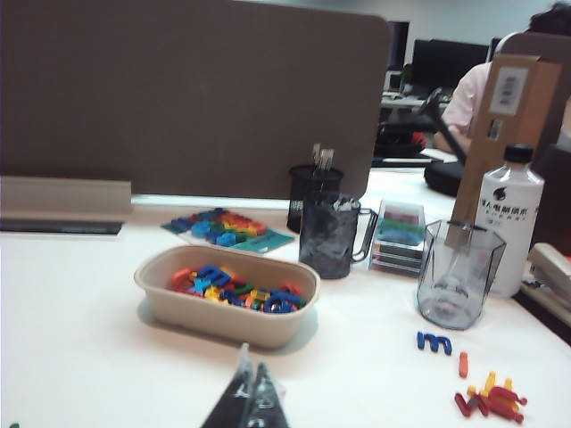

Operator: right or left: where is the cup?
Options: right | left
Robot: right
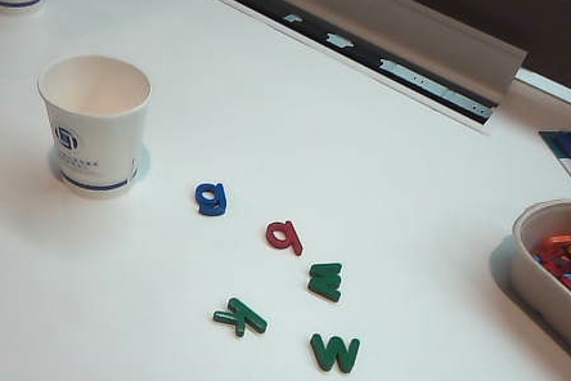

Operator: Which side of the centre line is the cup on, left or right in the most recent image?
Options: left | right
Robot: left
